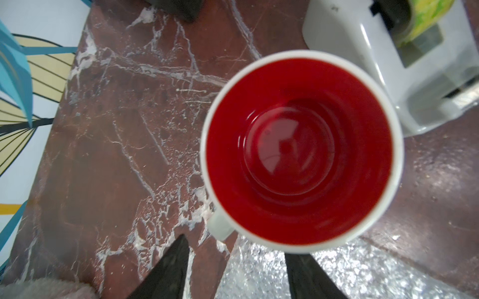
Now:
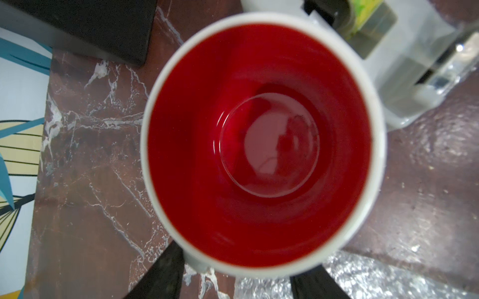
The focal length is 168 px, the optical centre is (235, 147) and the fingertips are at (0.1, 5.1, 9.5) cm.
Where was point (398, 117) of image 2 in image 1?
[417, 124]
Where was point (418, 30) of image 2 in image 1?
[459, 54]
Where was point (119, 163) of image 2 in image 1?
[147, 109]
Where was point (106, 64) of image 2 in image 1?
[154, 11]
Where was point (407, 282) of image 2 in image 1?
[382, 261]
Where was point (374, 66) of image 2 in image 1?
[413, 75]
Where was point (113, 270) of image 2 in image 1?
[121, 204]
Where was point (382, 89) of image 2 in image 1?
[412, 97]
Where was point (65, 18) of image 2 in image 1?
out of view
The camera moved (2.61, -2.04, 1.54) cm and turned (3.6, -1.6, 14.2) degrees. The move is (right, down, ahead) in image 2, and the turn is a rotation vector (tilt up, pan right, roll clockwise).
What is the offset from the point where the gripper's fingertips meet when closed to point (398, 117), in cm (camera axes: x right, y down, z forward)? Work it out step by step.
Match in image 1: (417, 124)
Lens distortion: small
With the camera's turn undone = (417, 124) rotated by (-3.6, 1.6, -14.2) degrees = (414, 89)
Parallax in y = 89 - 117 = -28 px
Pixels from centre = 89 - 147 = -58 px
Depth = (focal length * move down - pixels from centre * move ahead) / parallax = (168 * (-2.04) - (-58) * 1.54) / (-28) = (-342.72 - (-89.32)) / (-28) = -253.4 / (-28) = 9.1 cm
Right of the camera = (x - centre x) * depth / focal length = (398 - 235) * 9.1 / 168 = 8.8 cm
Down from the camera = (y - centre y) * depth / focal length = (117 - 147) * 9.1 / 168 = -1.6 cm
From the fingertips = (right, down, depth) - fingertips = (8.8, -1.6, 9.1) - (0.1, 5.1, 9.5) = (8.7, -6.7, -0.4) cm
Is that point where the fingertips would close? no
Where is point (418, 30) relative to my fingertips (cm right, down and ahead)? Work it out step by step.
Match in image 1: (459, 54)
Lens distortion: small
With the camera's turn undone = (459, 54) rotated by (-3.6, 1.6, -14.2) degrees = (434, 13)
Parallax in y = 13 - 30 = -17 px
Pixels from centre = 13 - 147 = -134 px
Depth = (focal length * move down - pixels from centre * move ahead) / parallax = (168 * (-2.04) - (-134) * 1.54) / (-17) = (-342.72 - (-206.36)) / (-17) = -136.36 / (-17) = 8.0 cm
Right of the camera ≈ 8.7 cm
Down from the camera ≈ -5.2 cm
From the fingertips = (right, down, depth) - fingertips = (8.7, -5.2, 8.0) - (0.1, 5.1, 9.5) = (8.6, -10.3, -1.5) cm
Is that point where the fingertips would close? no
